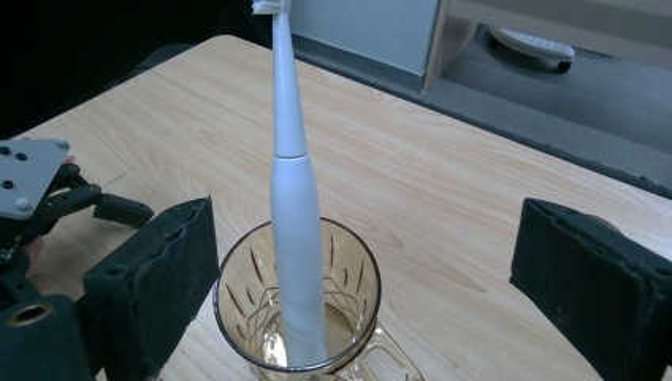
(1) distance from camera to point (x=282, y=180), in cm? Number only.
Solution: 15.3
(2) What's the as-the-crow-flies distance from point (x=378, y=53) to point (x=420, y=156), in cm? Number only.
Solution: 124.3
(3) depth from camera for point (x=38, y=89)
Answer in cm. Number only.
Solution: 110.6
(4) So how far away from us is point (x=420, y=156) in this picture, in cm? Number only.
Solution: 35.9
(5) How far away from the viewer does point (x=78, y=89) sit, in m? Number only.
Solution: 1.218
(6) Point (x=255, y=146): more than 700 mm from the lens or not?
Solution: No
